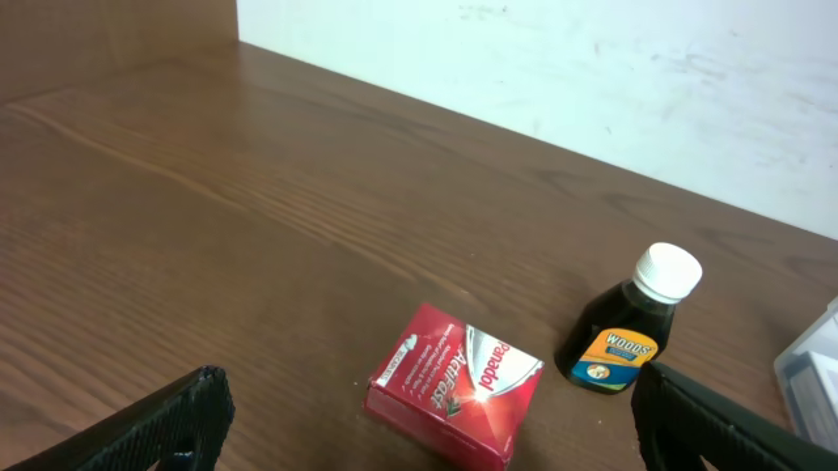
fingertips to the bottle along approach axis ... 14 cm.
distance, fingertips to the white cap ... 19 cm.
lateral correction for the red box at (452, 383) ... Right.
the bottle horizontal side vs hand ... Right.
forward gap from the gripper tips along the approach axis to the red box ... 11 cm.
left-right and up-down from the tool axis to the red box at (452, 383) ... 2 cm right; 11 cm down.
